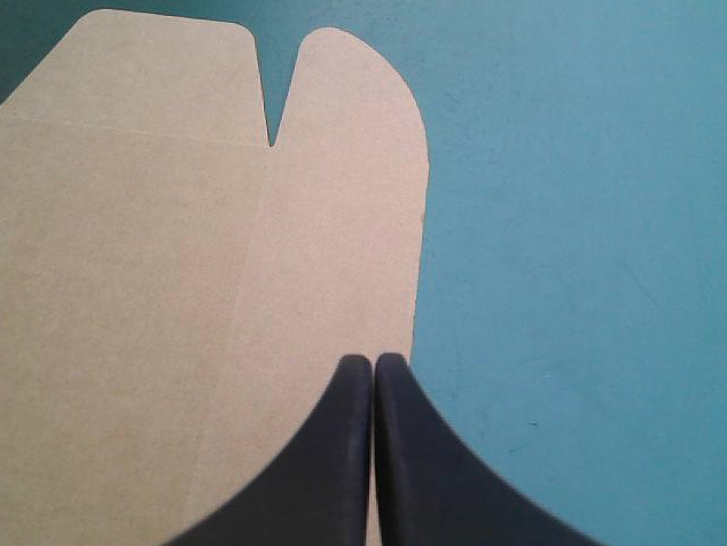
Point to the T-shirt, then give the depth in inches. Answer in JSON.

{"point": null, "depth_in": null}

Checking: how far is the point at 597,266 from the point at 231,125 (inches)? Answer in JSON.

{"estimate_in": 9.5}

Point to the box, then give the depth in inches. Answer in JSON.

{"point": [346, 181], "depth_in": 13.7}

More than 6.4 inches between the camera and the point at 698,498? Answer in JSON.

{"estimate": true}

